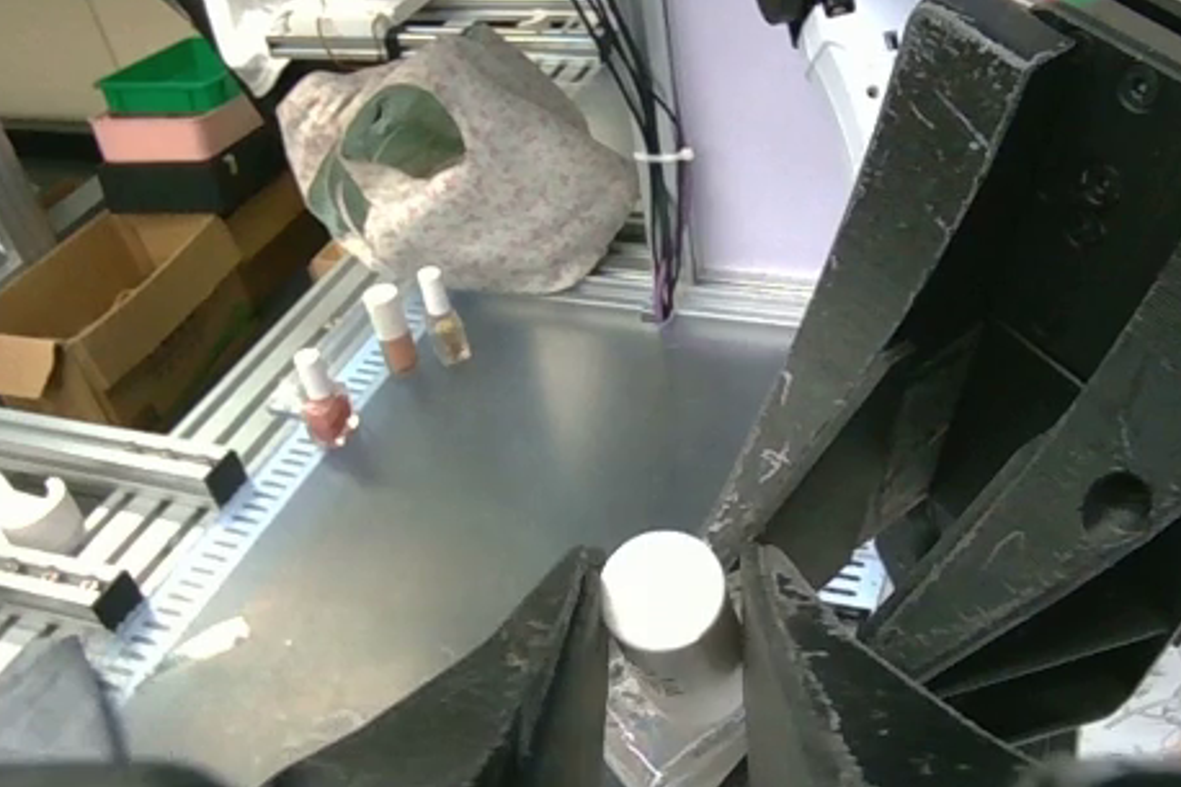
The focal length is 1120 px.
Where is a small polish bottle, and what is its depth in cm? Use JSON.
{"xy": [452, 341], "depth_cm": 78.5}
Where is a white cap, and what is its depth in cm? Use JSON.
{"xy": [429, 277], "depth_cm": 75.8}
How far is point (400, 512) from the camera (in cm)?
69.1
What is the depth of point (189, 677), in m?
0.608
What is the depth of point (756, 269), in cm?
83.3
